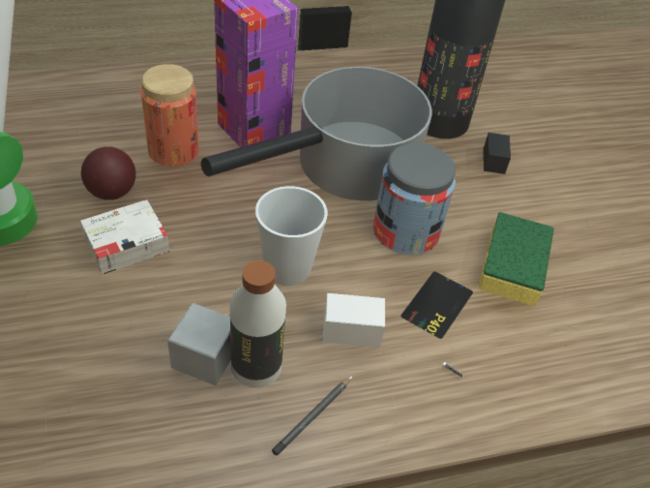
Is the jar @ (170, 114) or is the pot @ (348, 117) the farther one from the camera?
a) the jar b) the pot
b) the pot
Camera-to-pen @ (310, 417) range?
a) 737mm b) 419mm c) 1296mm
a) 737mm
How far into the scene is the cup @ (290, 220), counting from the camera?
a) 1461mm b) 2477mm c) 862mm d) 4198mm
c) 862mm
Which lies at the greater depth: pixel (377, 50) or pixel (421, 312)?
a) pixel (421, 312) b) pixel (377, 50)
b) pixel (377, 50)
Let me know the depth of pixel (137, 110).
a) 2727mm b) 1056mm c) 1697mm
b) 1056mm
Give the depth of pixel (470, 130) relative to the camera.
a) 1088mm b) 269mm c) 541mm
a) 1088mm
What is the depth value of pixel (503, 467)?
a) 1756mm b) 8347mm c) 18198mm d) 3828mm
a) 1756mm
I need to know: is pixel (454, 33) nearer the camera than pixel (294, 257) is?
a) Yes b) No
b) No
